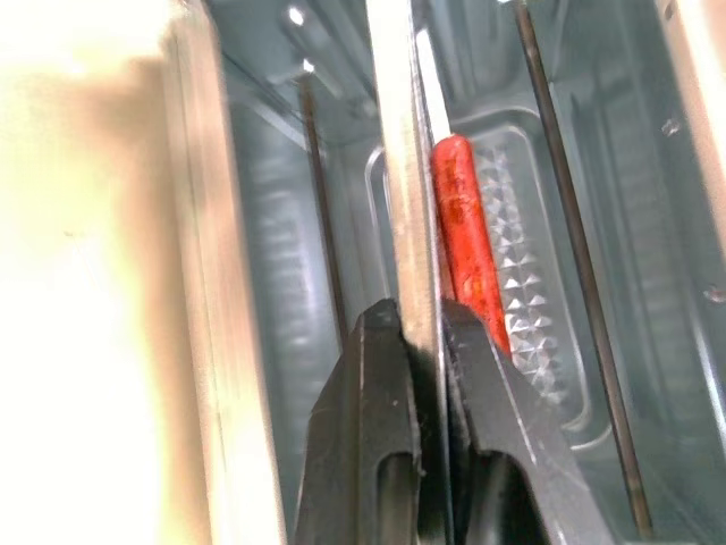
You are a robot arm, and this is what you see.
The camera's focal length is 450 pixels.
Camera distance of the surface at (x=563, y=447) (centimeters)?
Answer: 5.9 cm.
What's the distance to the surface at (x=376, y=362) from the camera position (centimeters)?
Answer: 6.8 cm.
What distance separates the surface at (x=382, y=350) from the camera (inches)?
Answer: 2.7 in.
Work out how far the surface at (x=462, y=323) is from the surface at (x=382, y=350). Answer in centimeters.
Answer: 1.5 cm.
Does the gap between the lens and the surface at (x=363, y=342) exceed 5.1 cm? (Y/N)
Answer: Y.
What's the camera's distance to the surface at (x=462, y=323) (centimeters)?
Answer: 7.4 cm.
